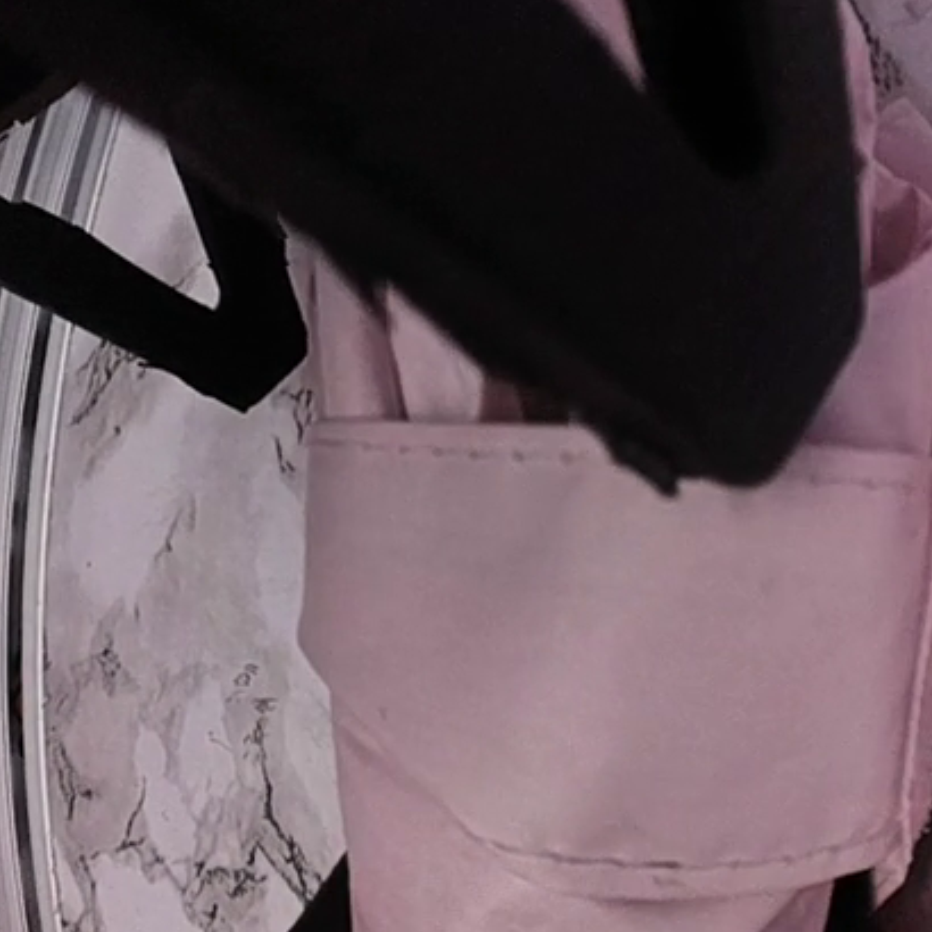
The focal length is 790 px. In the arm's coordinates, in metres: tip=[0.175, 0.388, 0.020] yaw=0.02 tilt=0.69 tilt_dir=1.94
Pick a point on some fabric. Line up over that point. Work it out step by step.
Fabric: at (635, 714)
Spot straight below the gripper: (575, 822)
Offset right in the picture ≈ 0.018 m
Offset up in the picture ≈ 0.025 m
Picture right, in the arm's axes = (cos(yaw), sin(yaw)) = (cos(0.02), sin(0.02)) = (1.000, 0.020)
Picture up, in the arm's axes = (-sin(yaw), cos(yaw)) = (-0.020, 1.000)
Move = offset right × picture right + offset up × picture up = 0.018 × (1.000, 0.020) + 0.025 × (-0.020, 1.000) = (0.017, 0.025) m
New position = tip + move = (0.175, 0.388) + (0.017, 0.025) = (0.192, 0.413) m
Length of the move = √(0.017² + 0.025²) = 0.030 m
Lined up before the move (within 0.02 m)? 0.030 ≥ 0.02, so no
